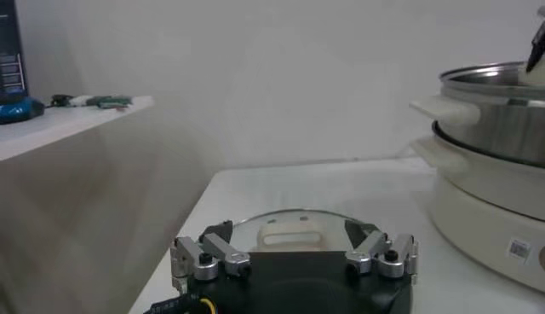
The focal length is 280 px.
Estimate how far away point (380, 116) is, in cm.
65.6
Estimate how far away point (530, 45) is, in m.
0.579
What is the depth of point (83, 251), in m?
0.862
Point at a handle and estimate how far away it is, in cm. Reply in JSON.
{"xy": [455, 113], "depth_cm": 30.4}
